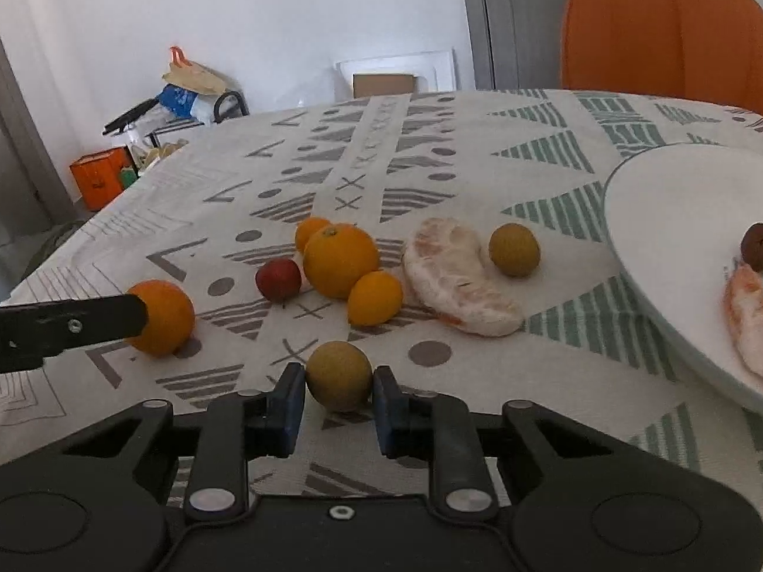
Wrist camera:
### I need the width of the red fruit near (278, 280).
0.9 inches

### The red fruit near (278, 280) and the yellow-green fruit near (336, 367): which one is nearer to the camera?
the yellow-green fruit

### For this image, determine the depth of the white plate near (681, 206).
7.6 inches

